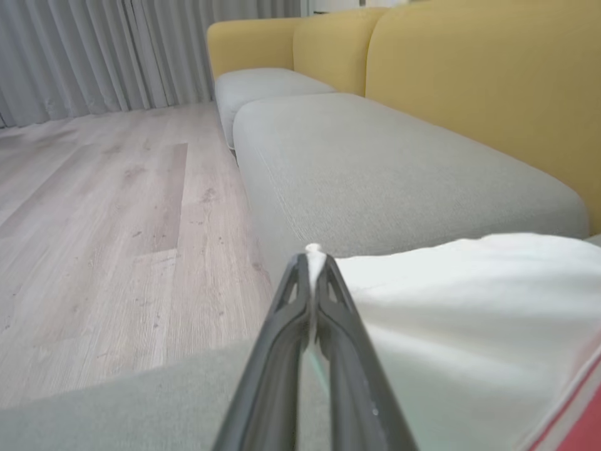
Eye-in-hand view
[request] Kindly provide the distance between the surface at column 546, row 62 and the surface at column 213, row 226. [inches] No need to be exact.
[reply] about 41 in
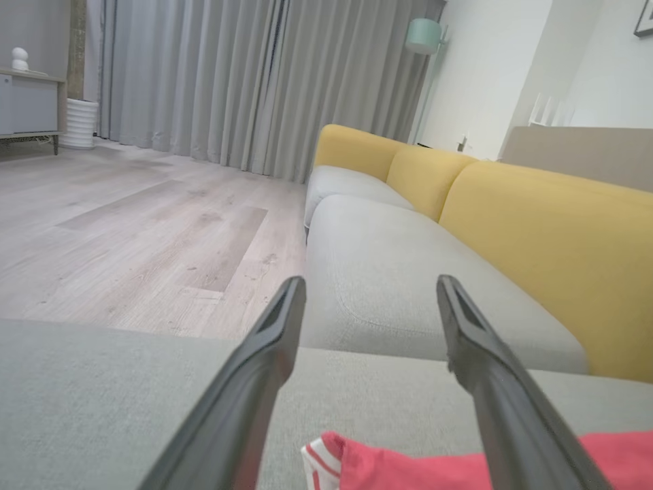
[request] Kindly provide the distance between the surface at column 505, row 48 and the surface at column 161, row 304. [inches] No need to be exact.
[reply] about 87 in
